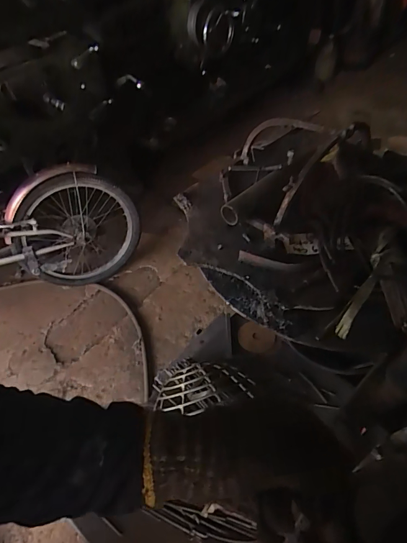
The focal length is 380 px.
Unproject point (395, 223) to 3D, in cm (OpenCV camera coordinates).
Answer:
(26.1, -6.4, 51.0)

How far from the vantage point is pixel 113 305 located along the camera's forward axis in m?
1.546

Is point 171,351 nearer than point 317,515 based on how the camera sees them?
No

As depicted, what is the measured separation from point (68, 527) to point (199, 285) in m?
0.915

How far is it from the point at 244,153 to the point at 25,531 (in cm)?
113.7

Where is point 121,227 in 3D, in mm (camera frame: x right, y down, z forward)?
(-336, -180, 1547)

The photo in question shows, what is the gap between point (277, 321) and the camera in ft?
1.556

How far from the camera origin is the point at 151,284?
161.6cm

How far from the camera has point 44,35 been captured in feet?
4.237

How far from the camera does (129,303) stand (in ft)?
5.048

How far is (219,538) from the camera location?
0.569 metres

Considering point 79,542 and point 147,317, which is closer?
point 79,542

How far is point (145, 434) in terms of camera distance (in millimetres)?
282

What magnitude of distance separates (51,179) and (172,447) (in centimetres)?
123.9

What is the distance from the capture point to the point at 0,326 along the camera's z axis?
1529mm

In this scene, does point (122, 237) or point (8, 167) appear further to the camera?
point (122, 237)

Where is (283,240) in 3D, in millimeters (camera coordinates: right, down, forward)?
(107, -42, 504)

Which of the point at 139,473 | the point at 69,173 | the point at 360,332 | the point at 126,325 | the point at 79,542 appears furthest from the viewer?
the point at 126,325

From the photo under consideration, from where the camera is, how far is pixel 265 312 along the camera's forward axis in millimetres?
479

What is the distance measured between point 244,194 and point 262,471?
38.4 cm

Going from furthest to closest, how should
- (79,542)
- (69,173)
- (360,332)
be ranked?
(69,173), (79,542), (360,332)

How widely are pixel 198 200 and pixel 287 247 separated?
17.9 cm

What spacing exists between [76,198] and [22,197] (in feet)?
0.621
